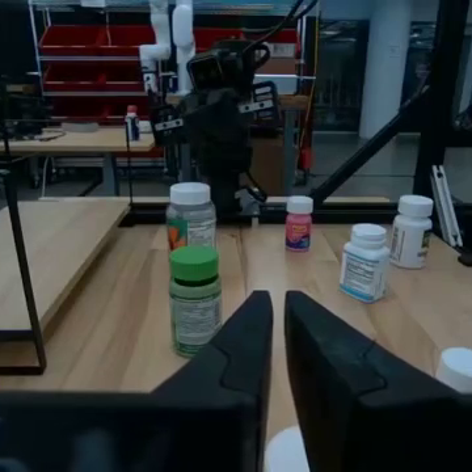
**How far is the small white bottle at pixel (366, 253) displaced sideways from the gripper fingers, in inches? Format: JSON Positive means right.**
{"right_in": 5.0}

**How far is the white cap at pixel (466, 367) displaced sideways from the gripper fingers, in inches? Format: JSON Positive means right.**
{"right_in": 5.4}

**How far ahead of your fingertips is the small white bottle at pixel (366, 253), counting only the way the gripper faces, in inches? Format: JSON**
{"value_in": 14.1}

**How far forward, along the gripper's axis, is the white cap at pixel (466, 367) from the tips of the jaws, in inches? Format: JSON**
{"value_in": 5.5}

